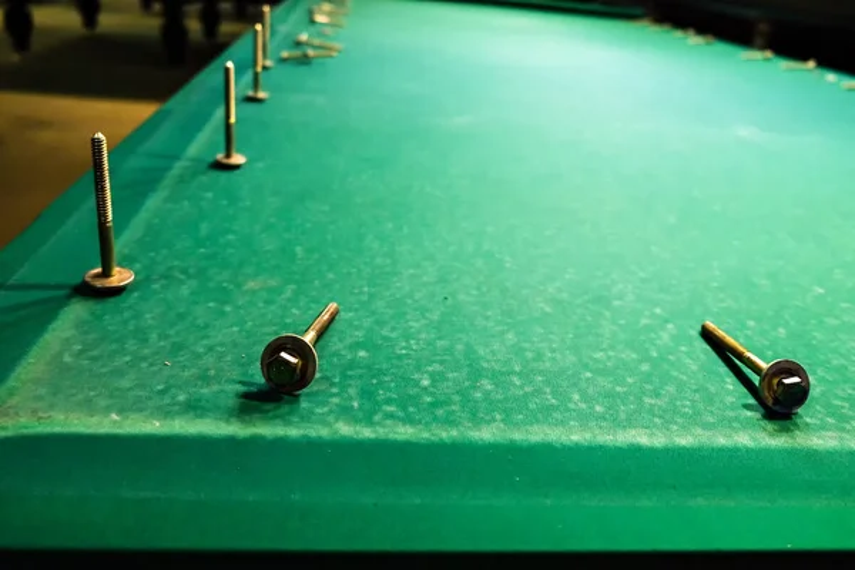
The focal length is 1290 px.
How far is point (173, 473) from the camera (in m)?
0.549
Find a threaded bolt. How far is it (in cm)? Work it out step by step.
Position in the image: (104, 224)
Edge pixels: (99, 133), (110, 288)
Apparent size = sqrt((110 - 99)**2 + (288 - 133)**2) = 155 px
True size ~ 8.5 cm
Depth = focal length * true size / apparent size = 1290 * 8.5 / 155 = 70.7 cm
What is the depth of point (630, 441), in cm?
59.5
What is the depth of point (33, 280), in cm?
70.6
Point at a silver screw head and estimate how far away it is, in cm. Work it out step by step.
Position in the image: (784, 386)
Edge pixels: (783, 359), (787, 413)
Apparent size = sqrt((787 - 783)**2 + (413 - 359)**2) = 54 px
True size ~ 2.6 cm
Depth = focal length * true size / apparent size = 1290 * 2.6 / 54 = 62.1 cm
